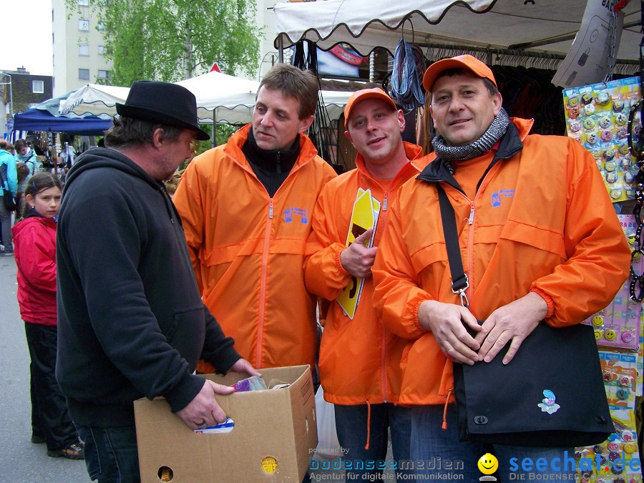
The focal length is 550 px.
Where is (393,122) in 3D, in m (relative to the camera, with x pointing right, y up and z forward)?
(0.33, 0.55, 2.51)

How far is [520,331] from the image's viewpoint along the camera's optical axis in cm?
174

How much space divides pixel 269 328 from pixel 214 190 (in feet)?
2.29

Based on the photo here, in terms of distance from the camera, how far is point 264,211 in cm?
259

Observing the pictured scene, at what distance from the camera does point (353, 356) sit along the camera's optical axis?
234cm

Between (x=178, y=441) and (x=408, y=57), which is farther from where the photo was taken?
(x=408, y=57)

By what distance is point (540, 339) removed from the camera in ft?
5.77

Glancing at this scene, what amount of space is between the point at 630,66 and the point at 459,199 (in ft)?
13.6

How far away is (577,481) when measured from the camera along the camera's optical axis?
2.49 meters

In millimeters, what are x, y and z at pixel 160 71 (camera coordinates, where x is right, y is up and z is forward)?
(-7163, 7528, 24375)

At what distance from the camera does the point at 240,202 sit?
8.42ft

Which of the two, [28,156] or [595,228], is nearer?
[595,228]

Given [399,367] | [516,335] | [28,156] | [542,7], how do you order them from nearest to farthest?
[516,335] < [399,367] < [542,7] < [28,156]

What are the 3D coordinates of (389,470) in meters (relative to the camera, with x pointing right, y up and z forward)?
(0.47, -1.59, 3.82)

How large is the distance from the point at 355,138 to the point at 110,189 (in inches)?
46.9

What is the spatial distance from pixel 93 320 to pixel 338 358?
1.05 metres

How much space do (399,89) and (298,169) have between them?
1.49 metres

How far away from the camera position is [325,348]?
2441 millimetres

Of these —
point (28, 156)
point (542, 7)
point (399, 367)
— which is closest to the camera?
point (399, 367)

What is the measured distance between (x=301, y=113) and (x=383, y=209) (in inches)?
25.1

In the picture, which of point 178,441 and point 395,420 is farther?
point 395,420

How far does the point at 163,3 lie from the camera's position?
22922mm

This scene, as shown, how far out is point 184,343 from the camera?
78.0 inches
